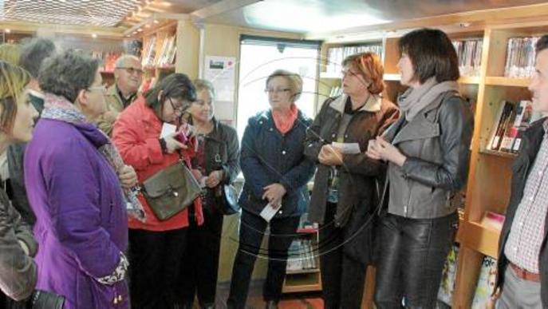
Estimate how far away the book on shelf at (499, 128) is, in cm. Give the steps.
Edges: (511, 102), (494, 150)
Physical size ≈ 20.1 cm
Apparent size = √((511 - 494)² + (150 - 102)²) = 51 px
Focal length ≈ 500 px
Distance = focal length × physical size / apparent size = 500 × 20.1 / 51 = 197.1 cm
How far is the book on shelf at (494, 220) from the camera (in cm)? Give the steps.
Edges: (482, 217), (503, 224)
Physical size ≈ 8.6 cm
Apparent size = √((503 - 482)² + (224 - 217)²) = 22 px
Distance = focal length × physical size / apparent size = 500 × 8.6 / 22 = 195.5 cm
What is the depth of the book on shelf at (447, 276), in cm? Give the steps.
Edges: (453, 245), (443, 308)
Physical size ≈ 27.8 cm
Apparent size = √((453 - 443)² + (308 - 245)²) = 64 px
Distance = focal length × physical size / apparent size = 500 × 27.8 / 64 = 217.2 cm
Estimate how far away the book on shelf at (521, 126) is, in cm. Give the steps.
Edges: (537, 113), (511, 151)
Physical size ≈ 17.7 cm
Apparent size = √((537 - 511)² + (151 - 113)²) = 46 px
Distance = focal length × physical size / apparent size = 500 × 17.7 / 46 = 192.4 cm
